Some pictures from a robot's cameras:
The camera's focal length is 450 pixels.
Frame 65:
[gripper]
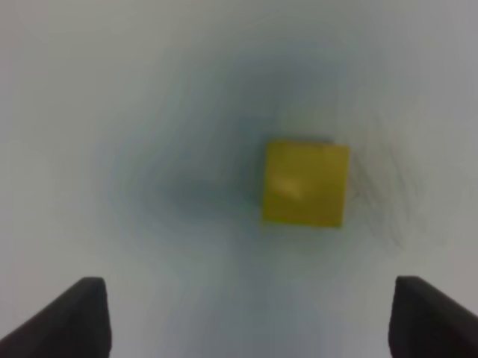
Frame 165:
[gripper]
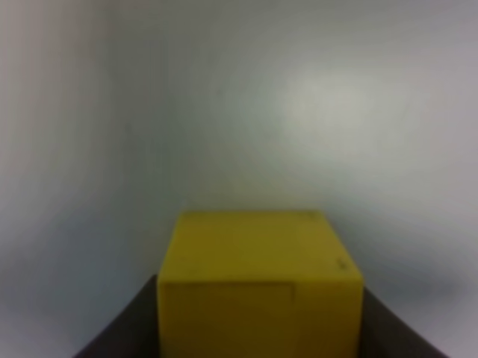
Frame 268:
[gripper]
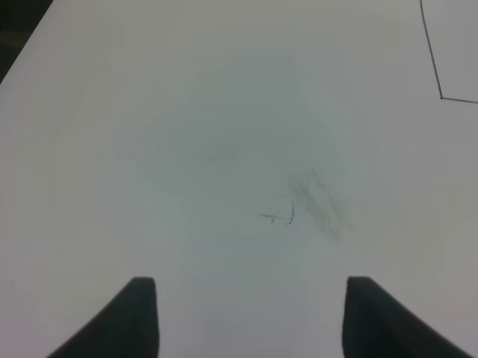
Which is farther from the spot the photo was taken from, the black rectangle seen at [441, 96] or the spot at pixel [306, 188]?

The black rectangle seen at [441, 96] is further away.

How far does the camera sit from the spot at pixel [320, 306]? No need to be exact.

36 cm.

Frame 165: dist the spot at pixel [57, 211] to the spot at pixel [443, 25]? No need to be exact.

About 12 cm apart.

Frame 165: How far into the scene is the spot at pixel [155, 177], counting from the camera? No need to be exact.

I'd say 13 cm.

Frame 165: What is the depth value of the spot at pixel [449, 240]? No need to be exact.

It's about 14 cm away.

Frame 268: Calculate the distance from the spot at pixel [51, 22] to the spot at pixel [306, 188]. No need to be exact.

approx 37 cm

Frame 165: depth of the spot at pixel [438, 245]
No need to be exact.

Looks like 14 cm.

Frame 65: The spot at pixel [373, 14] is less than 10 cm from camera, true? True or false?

False

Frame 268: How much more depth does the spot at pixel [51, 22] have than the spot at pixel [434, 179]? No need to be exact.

Approximately 11 cm.

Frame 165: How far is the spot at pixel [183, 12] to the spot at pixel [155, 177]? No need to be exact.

That's roughly 5 cm.

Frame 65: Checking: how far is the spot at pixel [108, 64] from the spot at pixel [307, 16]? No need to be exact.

approx 13 cm

